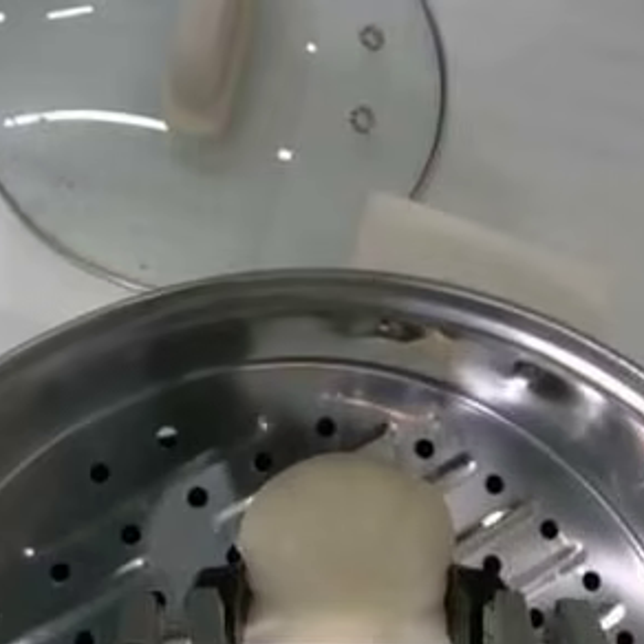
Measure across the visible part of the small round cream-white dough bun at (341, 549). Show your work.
True size ≈ 6.5 cm
Edges: (239, 549), (453, 549)
Size in pixels = 453 - 239 = 214 px
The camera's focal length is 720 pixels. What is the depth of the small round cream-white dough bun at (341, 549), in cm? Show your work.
Depth = focal length · true size / size in pixels = 720 · 6.5 / 214 = 21.9 cm
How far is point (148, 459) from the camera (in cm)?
23.9
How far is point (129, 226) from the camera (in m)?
0.401
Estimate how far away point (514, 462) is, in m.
0.250
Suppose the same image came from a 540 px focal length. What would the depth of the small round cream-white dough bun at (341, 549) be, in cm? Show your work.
Depth = focal length · true size / size in pixels = 540 · 6.5 / 214 = 16.4 cm
